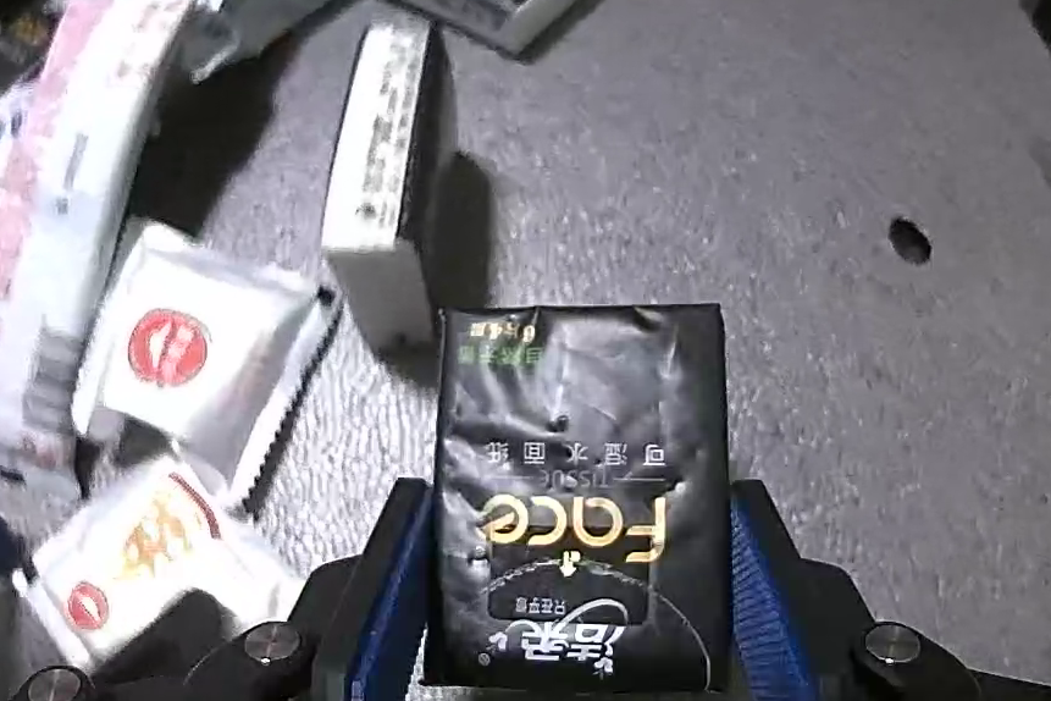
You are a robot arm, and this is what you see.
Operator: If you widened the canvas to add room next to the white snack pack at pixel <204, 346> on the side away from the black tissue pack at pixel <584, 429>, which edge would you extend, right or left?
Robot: left
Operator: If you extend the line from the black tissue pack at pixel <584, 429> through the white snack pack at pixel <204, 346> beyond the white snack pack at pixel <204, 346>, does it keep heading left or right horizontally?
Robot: left
